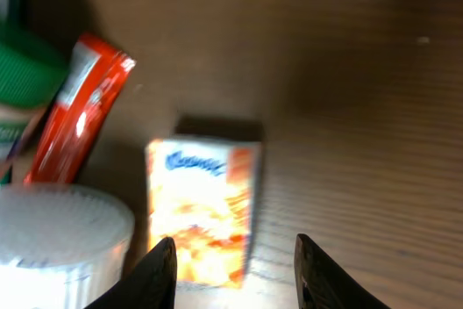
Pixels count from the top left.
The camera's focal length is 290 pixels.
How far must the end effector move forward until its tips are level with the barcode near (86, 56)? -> 9.3cm
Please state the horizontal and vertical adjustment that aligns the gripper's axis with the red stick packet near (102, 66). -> left: 7.2cm / up: 5.1cm
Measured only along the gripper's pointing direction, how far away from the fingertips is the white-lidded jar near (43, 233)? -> 2.8cm
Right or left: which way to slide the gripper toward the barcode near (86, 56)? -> left
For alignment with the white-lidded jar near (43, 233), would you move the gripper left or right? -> left
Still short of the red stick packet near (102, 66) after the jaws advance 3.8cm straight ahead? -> yes
